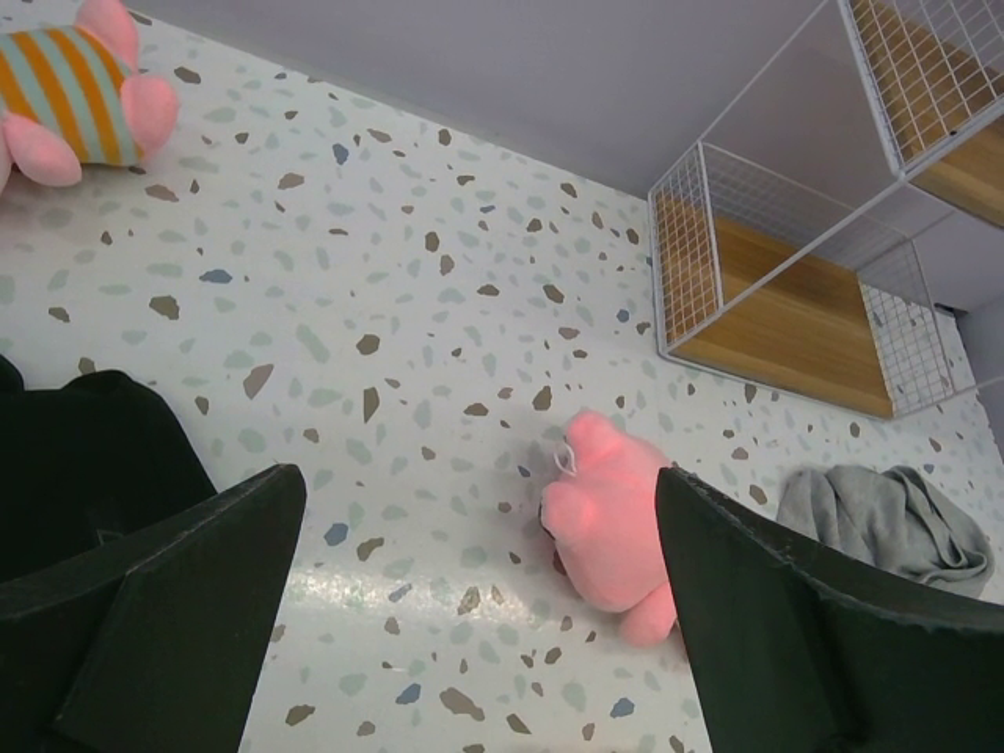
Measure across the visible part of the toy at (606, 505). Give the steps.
True span ≈ 12.4 cm
Edge pixels: (603, 415), (610, 610)
Apparent span = √((610 - 603)² + (610 - 415)²) = 195 px
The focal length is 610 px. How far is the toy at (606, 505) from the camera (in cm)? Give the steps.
Distance = focal length × true span / apparent span = 610 × 12.4 / 195 = 38.8 cm
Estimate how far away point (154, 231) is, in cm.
40.4
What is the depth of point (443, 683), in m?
0.368
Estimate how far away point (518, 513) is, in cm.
43.3
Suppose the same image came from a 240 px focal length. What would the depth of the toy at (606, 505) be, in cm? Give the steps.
Distance = focal length × true span / apparent span = 240 × 12.4 / 195 = 15.3 cm
